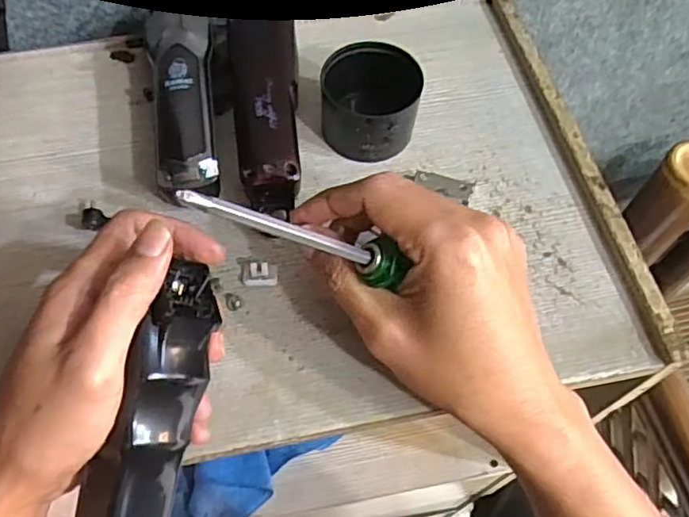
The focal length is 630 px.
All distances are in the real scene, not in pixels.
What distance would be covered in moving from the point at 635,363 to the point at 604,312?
32mm

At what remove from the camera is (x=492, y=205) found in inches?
15.33

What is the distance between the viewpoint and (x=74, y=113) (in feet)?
1.353

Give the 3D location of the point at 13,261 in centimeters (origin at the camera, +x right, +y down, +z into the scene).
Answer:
(-19.3, 0.2, 35.8)

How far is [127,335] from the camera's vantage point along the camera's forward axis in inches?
10.14

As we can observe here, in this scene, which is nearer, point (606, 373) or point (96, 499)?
point (96, 499)

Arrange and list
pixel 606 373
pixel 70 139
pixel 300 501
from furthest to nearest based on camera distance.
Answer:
pixel 300 501 > pixel 70 139 > pixel 606 373

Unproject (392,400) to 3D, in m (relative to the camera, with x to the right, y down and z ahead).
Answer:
(0.025, 0.074, 0.329)

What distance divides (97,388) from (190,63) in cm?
21.7

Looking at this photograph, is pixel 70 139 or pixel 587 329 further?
pixel 70 139

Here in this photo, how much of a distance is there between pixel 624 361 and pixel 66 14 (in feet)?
1.444

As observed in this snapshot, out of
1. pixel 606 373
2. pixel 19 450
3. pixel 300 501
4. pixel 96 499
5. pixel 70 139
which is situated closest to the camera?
pixel 19 450

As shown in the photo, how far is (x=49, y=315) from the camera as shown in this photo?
10.29 inches

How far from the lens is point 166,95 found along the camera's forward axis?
1.235 ft

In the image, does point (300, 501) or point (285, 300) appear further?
point (300, 501)

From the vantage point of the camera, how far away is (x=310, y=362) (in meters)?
0.339

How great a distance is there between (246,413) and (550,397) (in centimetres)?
14.9

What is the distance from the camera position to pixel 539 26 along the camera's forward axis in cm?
57.2

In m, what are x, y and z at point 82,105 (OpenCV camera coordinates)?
(-0.177, -0.104, 0.416)

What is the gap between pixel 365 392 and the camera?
1.090ft

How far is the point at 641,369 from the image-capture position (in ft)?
1.125

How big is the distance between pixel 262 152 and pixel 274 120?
21mm

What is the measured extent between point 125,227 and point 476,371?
0.175m
